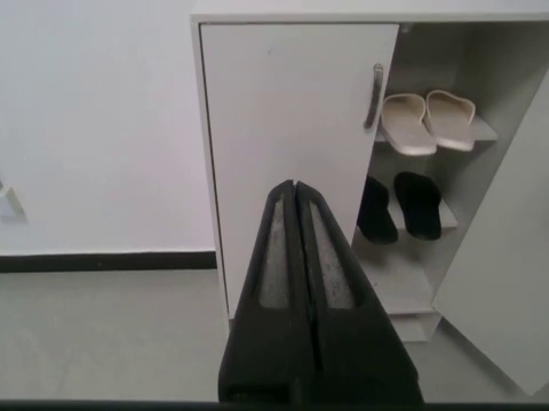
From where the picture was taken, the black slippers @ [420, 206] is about 0.774 m away.
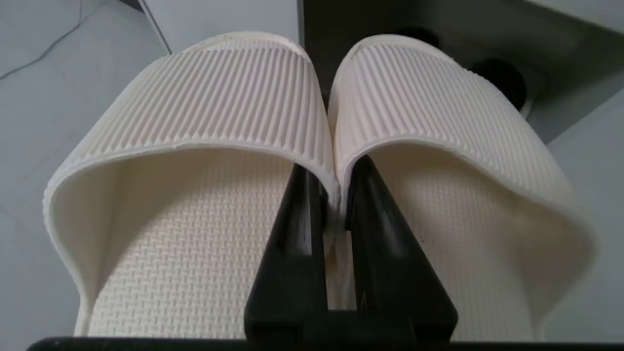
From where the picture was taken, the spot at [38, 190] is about 0.826 m away.
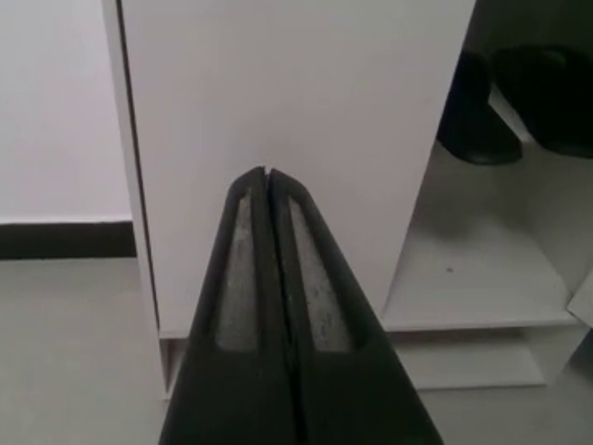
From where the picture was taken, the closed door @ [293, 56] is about 0.366 m away.
